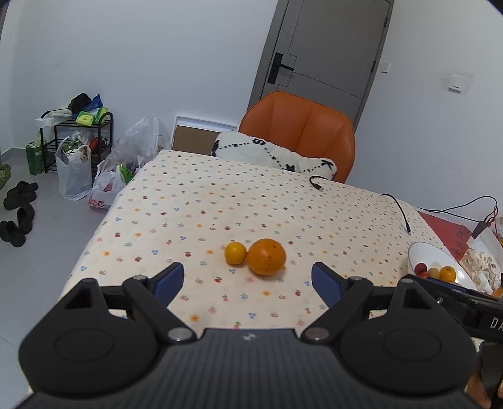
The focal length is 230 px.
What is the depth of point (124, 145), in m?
1.387
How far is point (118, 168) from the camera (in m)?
1.244
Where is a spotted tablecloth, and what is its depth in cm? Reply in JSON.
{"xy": [219, 201], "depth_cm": 36.4}
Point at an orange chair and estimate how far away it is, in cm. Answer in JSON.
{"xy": [301, 125], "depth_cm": 92.8}
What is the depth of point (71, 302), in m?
0.066
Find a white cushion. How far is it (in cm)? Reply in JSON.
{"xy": [270, 154], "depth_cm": 85.6}
